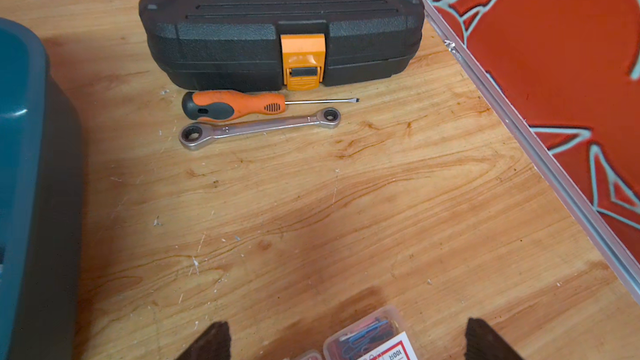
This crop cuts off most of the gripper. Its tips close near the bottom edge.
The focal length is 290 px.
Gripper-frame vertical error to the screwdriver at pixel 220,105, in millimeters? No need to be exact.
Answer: Up: 24 millimeters
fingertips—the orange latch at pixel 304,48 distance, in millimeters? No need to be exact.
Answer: 210 millimeters
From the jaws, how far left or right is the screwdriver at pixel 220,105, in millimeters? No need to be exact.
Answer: Left: 110 millimeters
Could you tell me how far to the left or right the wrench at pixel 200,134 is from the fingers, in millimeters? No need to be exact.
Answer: Left: 127 millimeters
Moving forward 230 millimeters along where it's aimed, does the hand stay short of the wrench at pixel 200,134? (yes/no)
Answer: No
